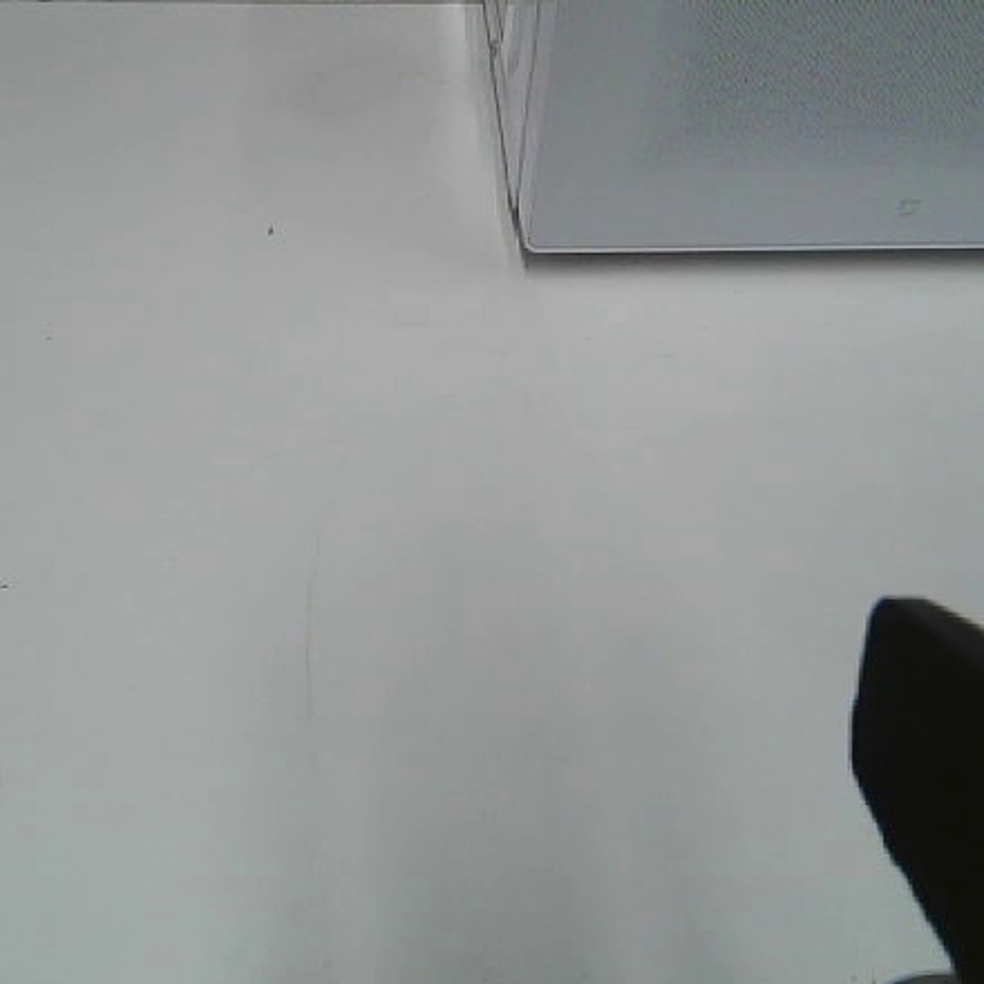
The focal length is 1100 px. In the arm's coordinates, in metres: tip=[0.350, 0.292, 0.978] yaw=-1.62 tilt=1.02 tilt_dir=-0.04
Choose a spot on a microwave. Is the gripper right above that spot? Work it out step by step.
Microwave: pixel (786, 112)
Spot straight below the gripper: below the image
Error right in the image ≈ 0.158 m
Error up in the image ≈ 0.374 m
Image right, in the arm's axes = (cos(yaw), sin(yaw)) = (cos(-1.62), sin(-1.62)) = (-0.049, -0.999)
Image up, in the arm's axes = (-sin(yaw), cos(yaw)) = (0.999, -0.049)
Move = error right × image right + error up × image up = 0.158 × (-0.049, -0.999) + 0.374 × (0.999, -0.049) = (0.366, -0.176) m
New position = tip + move = (0.350, 0.292) + (0.366, -0.176) = (0.716, 0.116) m
Distance to move = √(0.366² + (-0.176)²) = 0.406 m
Lined up (within 0.02 m)? 0.406 ≥ 0.02, so no
